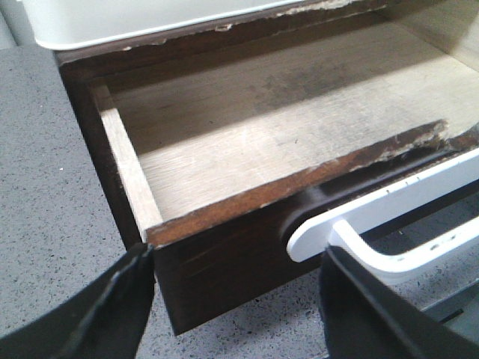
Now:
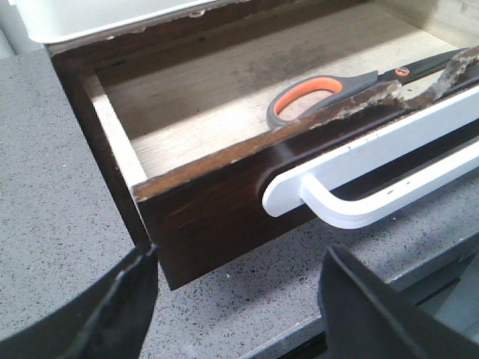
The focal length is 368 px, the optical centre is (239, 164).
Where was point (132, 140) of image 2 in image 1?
[139, 157]
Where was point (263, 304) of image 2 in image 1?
[267, 339]
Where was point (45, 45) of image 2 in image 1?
[53, 52]
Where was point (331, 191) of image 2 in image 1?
[360, 235]
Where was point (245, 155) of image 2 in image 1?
[277, 199]
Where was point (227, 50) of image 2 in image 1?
[243, 62]
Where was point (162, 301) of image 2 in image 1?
[157, 328]
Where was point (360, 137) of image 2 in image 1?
[399, 179]
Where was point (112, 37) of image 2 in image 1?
[129, 47]
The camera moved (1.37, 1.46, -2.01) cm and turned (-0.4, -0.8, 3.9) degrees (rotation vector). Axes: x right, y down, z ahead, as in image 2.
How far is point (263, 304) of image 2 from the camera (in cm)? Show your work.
Same point in image 1: (267, 339)
Lens distortion: small
With the camera's turn undone = (267, 339) rotated by (0.4, 0.8, -3.9) degrees = (284, 334)
Disparity in y = 334 − 304 = 30 px
Pixels from centre = 334 − 164 = 170 px
Depth = (focal length × move down − pixels from centre × move ahead) ÷ disparity = (368 × 1.46 − 170 × (-2.01)) ÷ 30 = (537.28 − (-341.7)) ÷ 30 = 878.98 ÷ 30 = 29.3 cm
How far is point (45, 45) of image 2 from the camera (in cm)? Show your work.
Same point in image 1: (53, 52)
Lens distortion: small
With the camera's turn undone = (53, 52) rotated by (0.4, 0.8, -3.9) degrees = (52, 63)
Disparity in y = 63 − 45 = 18 px
Pixels from centre = 63 − 164 = -101 px
Depth = (focal length × move down − pixels from centre × move ahead) ÷ disparity = (368 × 1.46 − (-101) × (-2.01)) ÷ 18 = (537.28 − 203.01) ÷ 18 = 334.27 ÷ 18 = 18.6 cm
